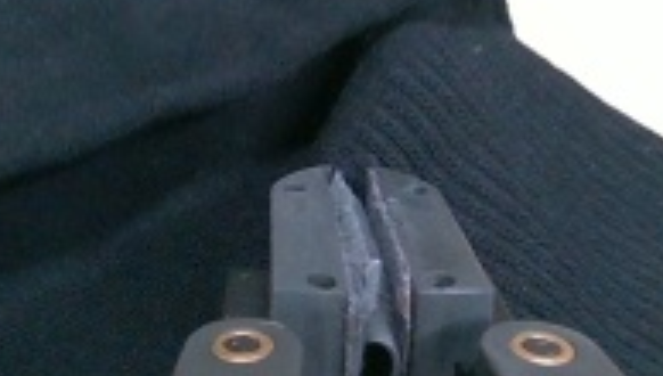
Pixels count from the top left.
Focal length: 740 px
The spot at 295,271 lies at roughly 3.4in from the camera.
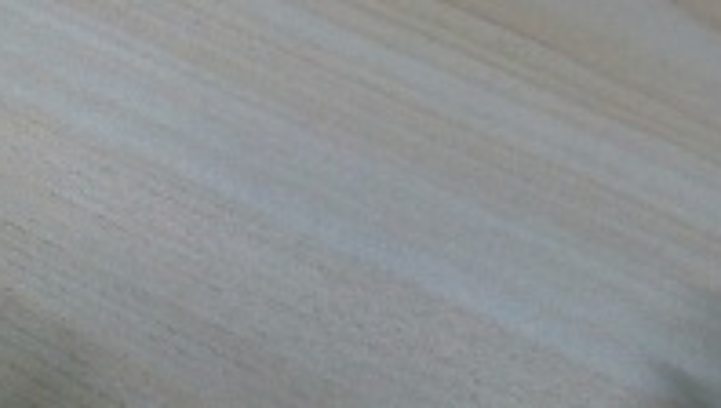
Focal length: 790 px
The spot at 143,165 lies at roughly 4.6in from the camera.
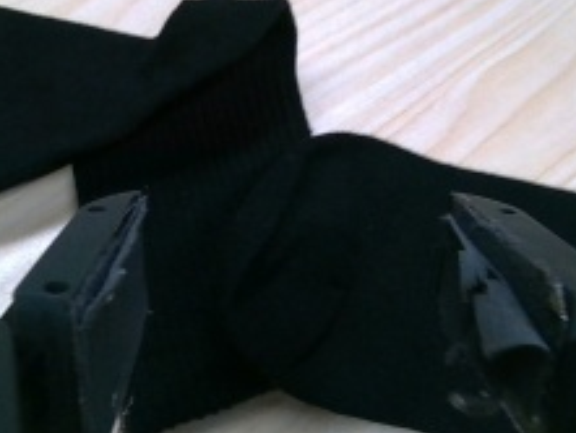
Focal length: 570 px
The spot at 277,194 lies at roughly 6.3in from the camera.
